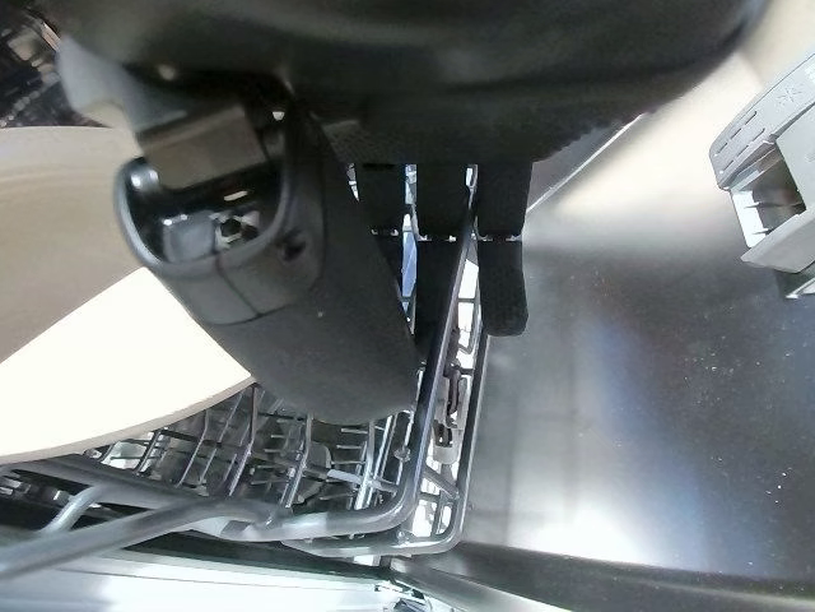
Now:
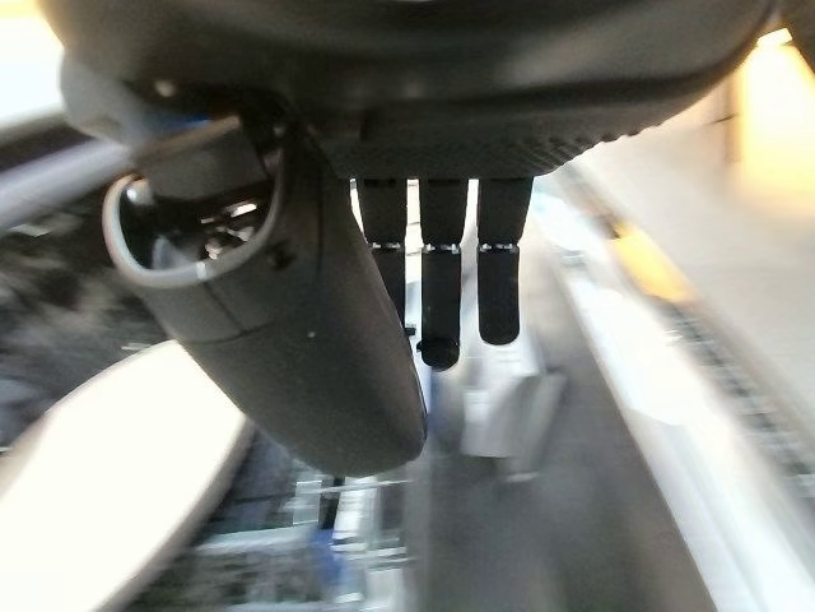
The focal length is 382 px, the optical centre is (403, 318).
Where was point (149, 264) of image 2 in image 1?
on the gripper
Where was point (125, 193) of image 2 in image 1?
on the gripper
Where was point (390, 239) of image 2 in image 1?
moved
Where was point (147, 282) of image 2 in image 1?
moved
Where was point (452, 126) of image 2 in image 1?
on the gripper
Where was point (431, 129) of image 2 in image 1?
on the gripper
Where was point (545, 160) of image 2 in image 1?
on the gripper
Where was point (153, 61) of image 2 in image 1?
on the gripper
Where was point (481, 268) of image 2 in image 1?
moved
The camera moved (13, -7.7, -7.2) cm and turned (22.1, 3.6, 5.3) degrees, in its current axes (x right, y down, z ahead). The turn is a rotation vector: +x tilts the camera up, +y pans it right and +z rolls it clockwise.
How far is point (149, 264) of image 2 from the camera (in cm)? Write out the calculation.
Match in image 1: it moves with the camera, so can't triangulate
Estimated depth ≈ 4.9 cm
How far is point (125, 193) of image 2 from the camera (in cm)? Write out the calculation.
Match in image 1: it moves with the camera, so can't triangulate
Estimated depth ≈ 5.0 cm
